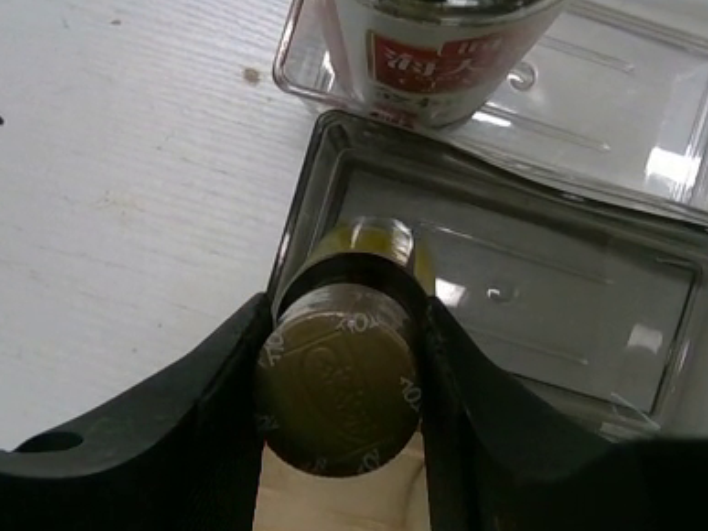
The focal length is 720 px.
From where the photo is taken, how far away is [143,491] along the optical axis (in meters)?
0.07

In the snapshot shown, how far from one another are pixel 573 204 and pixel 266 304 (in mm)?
134

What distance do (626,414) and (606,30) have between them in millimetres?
149

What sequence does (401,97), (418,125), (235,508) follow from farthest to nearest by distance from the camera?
(418,125), (401,97), (235,508)

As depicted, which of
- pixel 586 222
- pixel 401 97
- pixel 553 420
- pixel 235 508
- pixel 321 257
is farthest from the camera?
pixel 586 222

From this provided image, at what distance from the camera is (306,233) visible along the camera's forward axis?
0.24m

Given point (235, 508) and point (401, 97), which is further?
point (401, 97)

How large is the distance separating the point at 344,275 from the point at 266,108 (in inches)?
5.86

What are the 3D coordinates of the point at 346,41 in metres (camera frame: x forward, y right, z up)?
(0.155, -0.002, 0.049)

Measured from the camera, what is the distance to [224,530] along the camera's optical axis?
104 millimetres

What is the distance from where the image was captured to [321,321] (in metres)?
0.11

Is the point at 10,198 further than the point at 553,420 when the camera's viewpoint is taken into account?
Yes

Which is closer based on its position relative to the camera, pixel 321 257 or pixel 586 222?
pixel 321 257

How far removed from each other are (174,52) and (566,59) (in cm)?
15.0

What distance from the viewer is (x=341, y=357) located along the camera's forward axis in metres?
0.11

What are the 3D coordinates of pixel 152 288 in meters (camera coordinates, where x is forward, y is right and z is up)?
(0.279, -0.077, -0.009)

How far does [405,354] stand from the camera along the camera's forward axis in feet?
0.38

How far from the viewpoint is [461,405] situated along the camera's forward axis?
0.297ft

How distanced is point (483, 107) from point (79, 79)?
15.5 cm

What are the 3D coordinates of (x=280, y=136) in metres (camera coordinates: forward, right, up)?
(0.274, -0.028, 0.050)

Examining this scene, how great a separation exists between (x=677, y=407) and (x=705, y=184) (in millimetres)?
87

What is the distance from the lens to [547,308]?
27.6 centimetres

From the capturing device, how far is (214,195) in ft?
0.91
